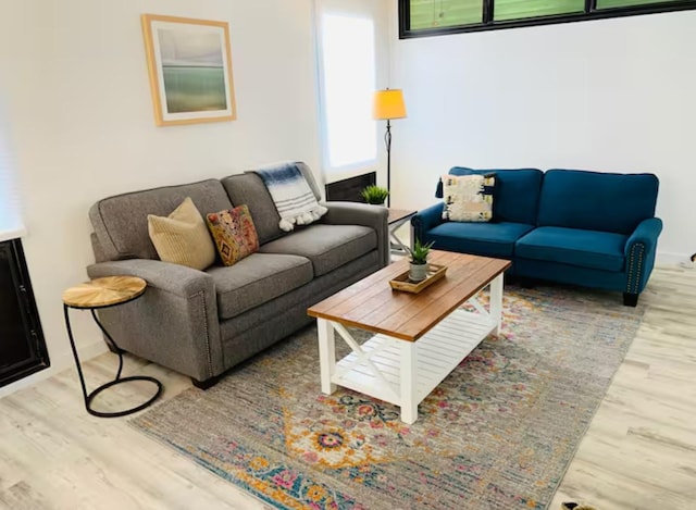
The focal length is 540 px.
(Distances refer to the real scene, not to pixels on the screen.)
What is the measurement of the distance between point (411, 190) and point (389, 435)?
3.61 m

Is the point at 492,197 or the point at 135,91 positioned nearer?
the point at 135,91

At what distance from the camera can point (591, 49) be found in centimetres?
436

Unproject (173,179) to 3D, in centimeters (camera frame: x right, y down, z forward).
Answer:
(-116, -50, 356)

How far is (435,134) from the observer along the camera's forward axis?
5.31m

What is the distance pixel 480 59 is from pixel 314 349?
320 cm

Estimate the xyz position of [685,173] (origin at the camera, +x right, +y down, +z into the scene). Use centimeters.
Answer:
(263, -64, 420)

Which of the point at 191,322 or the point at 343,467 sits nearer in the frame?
the point at 343,467

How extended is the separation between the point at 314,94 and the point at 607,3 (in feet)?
7.95

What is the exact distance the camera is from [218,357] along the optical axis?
2.78 metres

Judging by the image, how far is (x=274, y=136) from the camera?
14.0 feet

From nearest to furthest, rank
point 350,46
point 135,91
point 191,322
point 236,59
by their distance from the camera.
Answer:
point 191,322, point 135,91, point 236,59, point 350,46

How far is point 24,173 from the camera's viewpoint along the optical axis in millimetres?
2803

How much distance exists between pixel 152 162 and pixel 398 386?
6.89 feet

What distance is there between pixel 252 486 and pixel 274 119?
293 centimetres

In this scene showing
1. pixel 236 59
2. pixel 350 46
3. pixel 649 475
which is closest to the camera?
pixel 649 475

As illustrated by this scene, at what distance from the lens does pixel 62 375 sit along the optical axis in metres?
3.03

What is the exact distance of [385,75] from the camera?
5395 millimetres

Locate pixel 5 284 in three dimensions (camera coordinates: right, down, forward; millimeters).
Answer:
(-1785, 153, 2809)

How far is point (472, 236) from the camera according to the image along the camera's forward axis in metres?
4.05

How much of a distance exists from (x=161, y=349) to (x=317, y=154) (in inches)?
96.2

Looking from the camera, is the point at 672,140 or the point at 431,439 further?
the point at 672,140

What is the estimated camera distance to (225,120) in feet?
12.6
